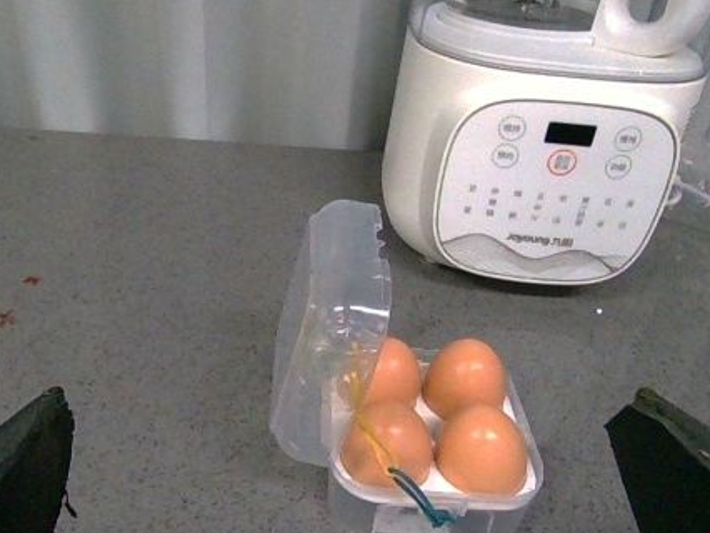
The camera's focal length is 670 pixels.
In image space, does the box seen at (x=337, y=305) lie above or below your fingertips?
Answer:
The box seen at (x=337, y=305) appears above the fingertips in the picture.
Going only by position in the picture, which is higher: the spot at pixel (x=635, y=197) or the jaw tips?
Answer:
In the picture, the spot at pixel (x=635, y=197) appears higher than the jaw tips.
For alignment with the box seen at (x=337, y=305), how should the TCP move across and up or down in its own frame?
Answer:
To line the gripper up with the box seen at (x=337, y=305) in its own frame, it should move 1.1 cm right and 5.9 cm down.
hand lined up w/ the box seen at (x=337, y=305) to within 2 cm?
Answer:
no
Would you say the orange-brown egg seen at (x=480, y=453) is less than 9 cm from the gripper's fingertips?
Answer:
no
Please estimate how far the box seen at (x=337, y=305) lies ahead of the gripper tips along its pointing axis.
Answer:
The fingertips would come level with the box seen at (x=337, y=305) after a forward move of 12.2 cm.
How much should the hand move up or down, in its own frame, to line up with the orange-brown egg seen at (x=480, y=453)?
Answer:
The gripper's vertical error to the orange-brown egg seen at (x=480, y=453), expressed in its own frame, is 14.3 cm down.
